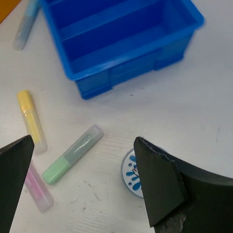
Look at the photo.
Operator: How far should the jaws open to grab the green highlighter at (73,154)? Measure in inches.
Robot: 0.9 inches
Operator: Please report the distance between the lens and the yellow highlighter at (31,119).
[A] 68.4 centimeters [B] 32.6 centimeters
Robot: B
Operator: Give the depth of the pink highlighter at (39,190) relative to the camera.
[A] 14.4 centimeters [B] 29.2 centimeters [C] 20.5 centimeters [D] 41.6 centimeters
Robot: B
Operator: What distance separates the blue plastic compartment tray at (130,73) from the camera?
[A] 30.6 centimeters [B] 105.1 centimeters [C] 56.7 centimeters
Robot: A
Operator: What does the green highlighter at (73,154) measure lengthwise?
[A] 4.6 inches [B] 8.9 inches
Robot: A
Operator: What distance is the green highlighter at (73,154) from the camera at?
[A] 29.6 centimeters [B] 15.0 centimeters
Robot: A
